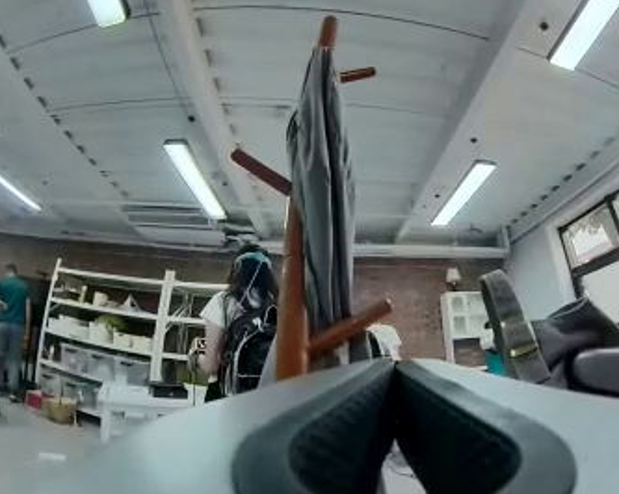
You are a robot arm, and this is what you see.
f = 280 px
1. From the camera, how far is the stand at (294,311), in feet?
0.9 feet.
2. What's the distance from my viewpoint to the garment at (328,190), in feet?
0.9 feet.
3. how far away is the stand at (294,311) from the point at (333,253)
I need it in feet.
0.2 feet.
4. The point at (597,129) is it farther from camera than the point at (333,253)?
Yes.
